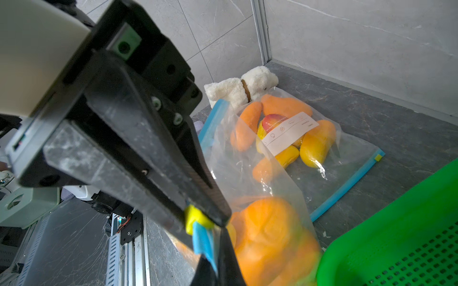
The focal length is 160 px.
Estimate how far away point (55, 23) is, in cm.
6.8
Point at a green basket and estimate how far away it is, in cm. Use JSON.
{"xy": [399, 249], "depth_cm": 23.2}
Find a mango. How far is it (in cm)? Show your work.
Position in the image: (318, 139)
Edges: (305, 164), (328, 120)
Size in the image = sqrt((328 - 305)^2 + (164 - 120)^2) = 50 px
Actual size: about 10.8 cm
Depth = focal length * actual size / size in the image = 160 * 10.8 / 50 = 34.6 cm
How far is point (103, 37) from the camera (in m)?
0.077
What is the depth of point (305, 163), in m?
0.369
